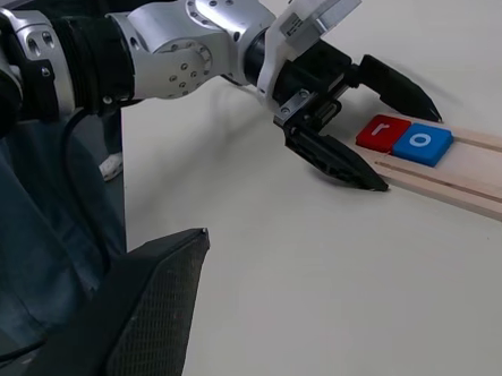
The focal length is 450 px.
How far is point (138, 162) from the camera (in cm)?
41.3
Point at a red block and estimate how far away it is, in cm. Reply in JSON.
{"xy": [383, 131], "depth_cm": 32.3}
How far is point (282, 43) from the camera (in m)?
0.278
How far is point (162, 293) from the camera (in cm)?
7.4
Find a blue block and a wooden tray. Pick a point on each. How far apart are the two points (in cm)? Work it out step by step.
Blue block: pixel (424, 144), depth: about 29.7 cm
Wooden tray: pixel (499, 178), depth: about 26.8 cm
Offset in the image plane: about 4.5 cm
Depth offset = 29.7 - 26.8 = 2.9 cm
Straight-line distance = sqrt(offset in the image plane^2 + depth offset^2) = sqrt(4.5^2 + 2.9^2) = 5.4 cm
